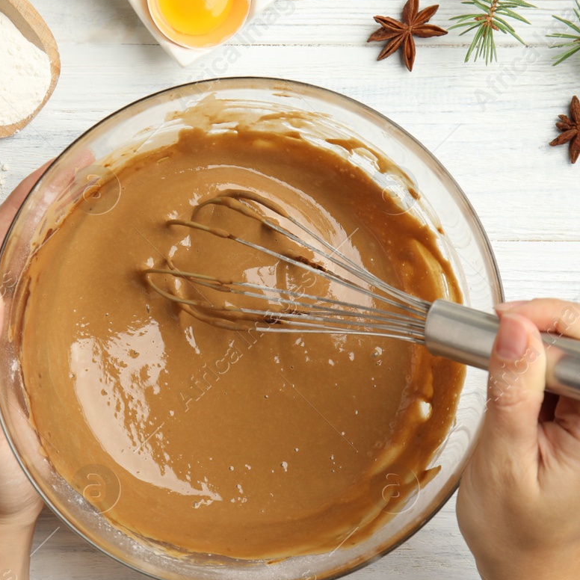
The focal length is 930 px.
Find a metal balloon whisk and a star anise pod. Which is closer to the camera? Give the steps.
Metal balloon whisk: pixel (408, 319), depth ≈ 39.1 cm
Star anise pod: pixel (406, 30), depth ≈ 47.5 cm
Compare the depths: 39.1 < 47.5
Answer: metal balloon whisk
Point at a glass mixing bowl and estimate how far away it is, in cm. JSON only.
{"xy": [103, 196], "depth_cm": 44.5}
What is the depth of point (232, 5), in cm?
47.2
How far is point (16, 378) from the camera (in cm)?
44.0
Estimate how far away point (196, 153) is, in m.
0.453
